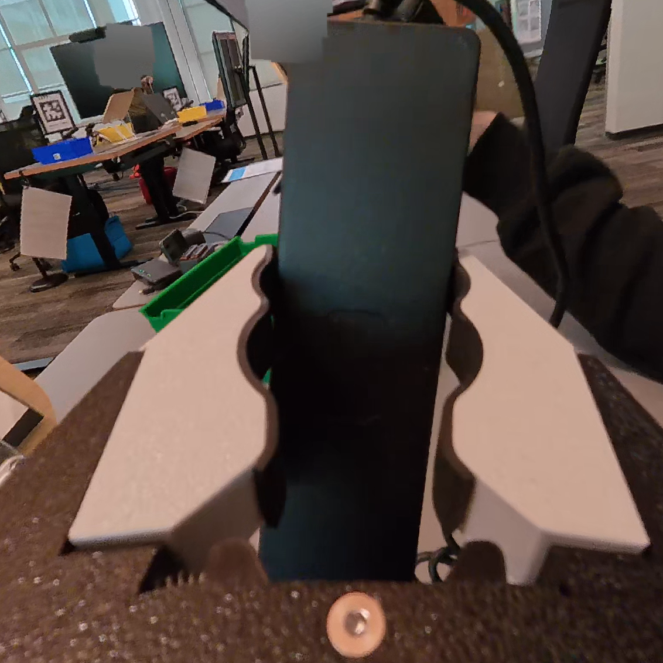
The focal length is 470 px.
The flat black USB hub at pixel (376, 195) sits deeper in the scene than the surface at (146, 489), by 4 cm.
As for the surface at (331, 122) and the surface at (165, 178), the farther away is the surface at (165, 178).
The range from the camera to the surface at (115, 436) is 8 cm.
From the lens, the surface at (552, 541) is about 6 cm away.
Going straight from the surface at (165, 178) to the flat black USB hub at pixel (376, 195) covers 478 cm.
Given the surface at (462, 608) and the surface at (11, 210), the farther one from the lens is the surface at (11, 210).
